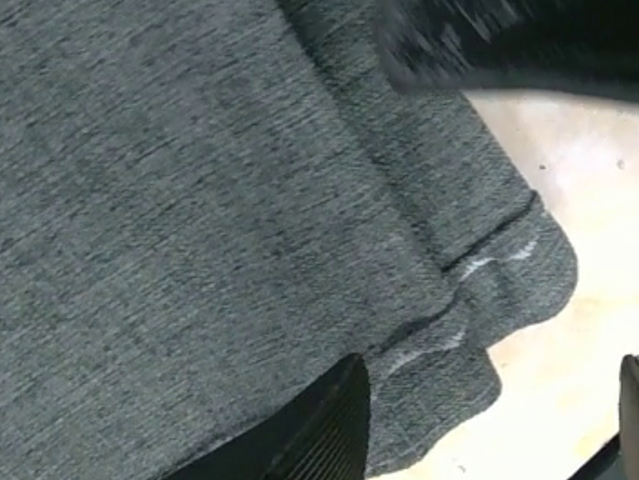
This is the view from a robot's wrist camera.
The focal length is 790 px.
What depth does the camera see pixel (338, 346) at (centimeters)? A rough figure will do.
Estimated at 19 cm.

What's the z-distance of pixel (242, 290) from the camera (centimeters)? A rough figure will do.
Approximately 18 cm.

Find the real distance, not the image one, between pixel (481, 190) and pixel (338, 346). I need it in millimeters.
My estimate is 52 mm.

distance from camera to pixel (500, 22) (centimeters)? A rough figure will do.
I'd estimate 11 cm.

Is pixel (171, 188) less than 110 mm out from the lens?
no

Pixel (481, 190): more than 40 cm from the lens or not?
no

